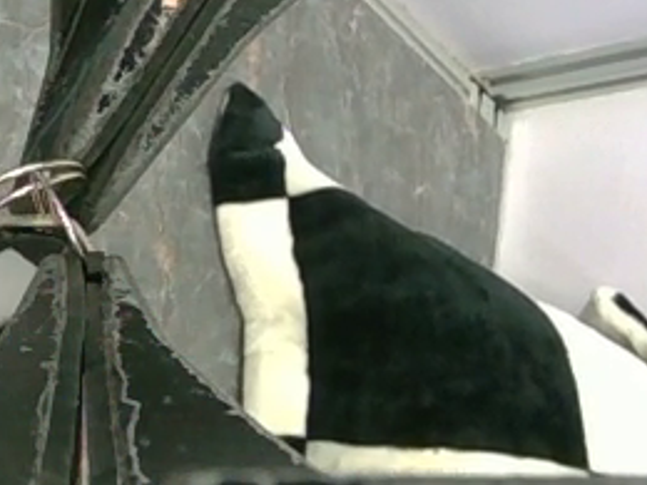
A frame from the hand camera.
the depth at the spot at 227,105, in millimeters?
Around 658 mm
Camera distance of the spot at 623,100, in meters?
Around 0.969 m
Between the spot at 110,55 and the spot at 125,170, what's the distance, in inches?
Around 0.7 in
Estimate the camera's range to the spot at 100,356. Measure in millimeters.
Around 105 mm
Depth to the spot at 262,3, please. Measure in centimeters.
Around 15.1 cm
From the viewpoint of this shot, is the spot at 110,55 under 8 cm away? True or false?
False
